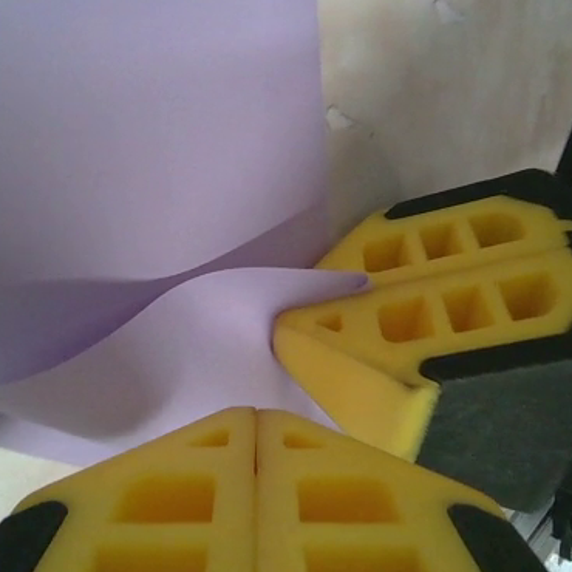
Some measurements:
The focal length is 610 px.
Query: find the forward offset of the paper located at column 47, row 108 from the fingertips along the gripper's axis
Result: 26 millimeters.
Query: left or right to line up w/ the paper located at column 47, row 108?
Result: Left.
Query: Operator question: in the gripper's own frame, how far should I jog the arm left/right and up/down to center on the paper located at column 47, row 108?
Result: 34 millimeters to the left; 45 millimeters up.
